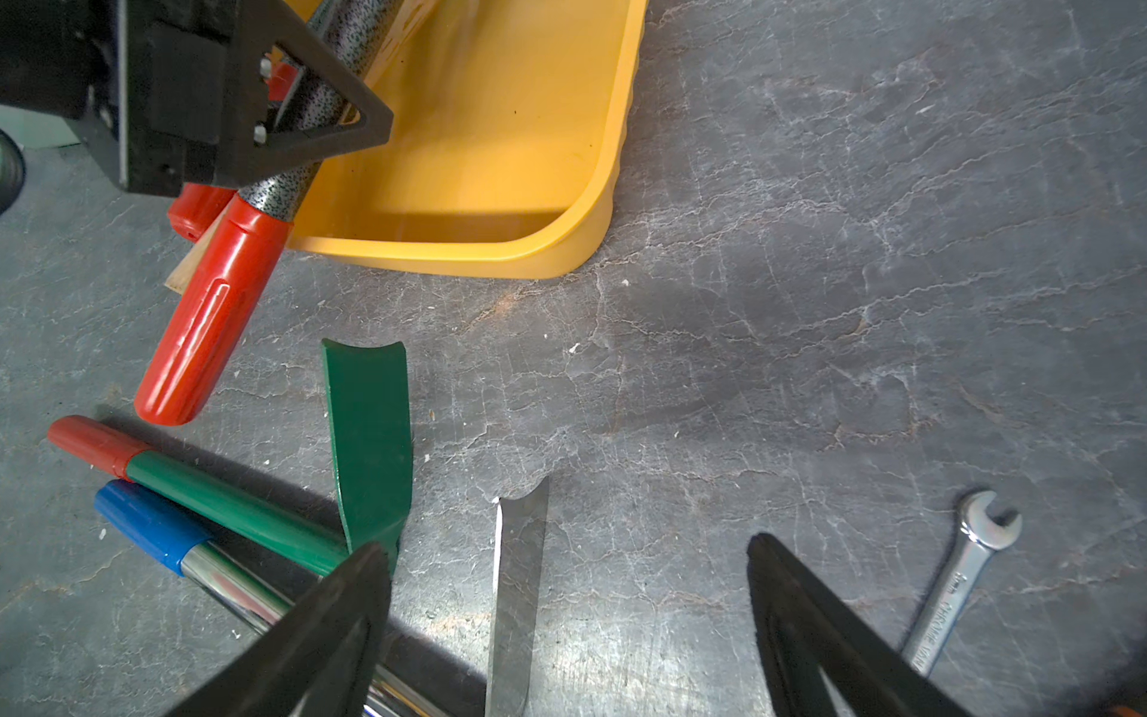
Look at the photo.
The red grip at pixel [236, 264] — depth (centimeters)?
That's 18.4 centimeters.
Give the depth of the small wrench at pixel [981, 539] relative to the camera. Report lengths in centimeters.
Roughly 16.9 centimeters.
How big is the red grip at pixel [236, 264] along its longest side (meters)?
Approximately 0.106 meters.
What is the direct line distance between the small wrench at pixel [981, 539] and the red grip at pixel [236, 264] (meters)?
0.345 meters
